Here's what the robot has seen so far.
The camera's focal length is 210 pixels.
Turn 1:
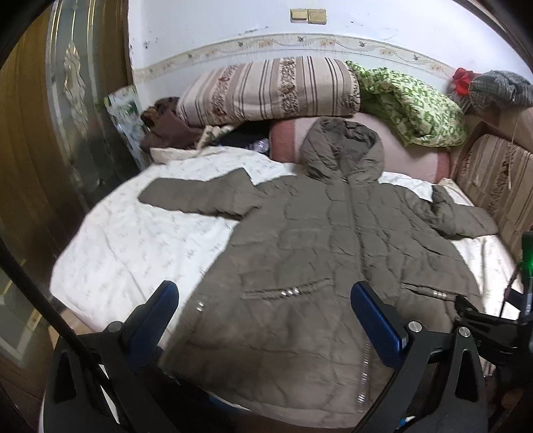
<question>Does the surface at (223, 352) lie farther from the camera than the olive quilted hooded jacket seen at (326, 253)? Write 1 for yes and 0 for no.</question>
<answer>0</answer>
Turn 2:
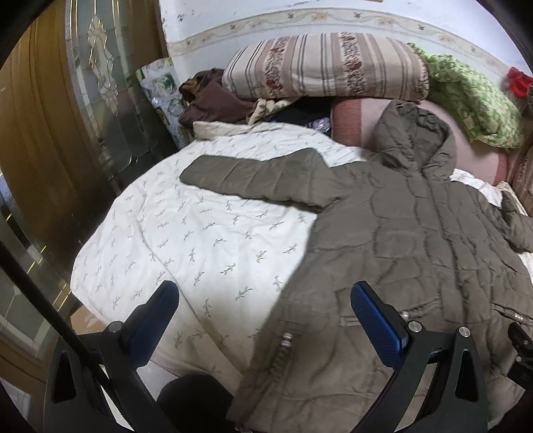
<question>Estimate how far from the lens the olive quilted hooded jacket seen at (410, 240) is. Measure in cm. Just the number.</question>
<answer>26.7</answer>
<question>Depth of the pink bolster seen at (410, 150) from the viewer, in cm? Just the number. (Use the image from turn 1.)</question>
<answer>61.4</answer>
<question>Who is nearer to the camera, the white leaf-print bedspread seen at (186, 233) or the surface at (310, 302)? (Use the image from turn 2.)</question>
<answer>surface at (310, 302)</answer>
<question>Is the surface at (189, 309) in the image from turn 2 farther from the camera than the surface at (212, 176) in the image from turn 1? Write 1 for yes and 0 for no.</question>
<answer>0</answer>
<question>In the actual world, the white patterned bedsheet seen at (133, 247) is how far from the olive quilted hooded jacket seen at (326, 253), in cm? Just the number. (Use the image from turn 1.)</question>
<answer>42.5</answer>
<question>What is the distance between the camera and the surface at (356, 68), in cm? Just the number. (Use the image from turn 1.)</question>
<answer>60.2</answer>
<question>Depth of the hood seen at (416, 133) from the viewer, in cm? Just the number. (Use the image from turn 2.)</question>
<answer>45.2</answer>
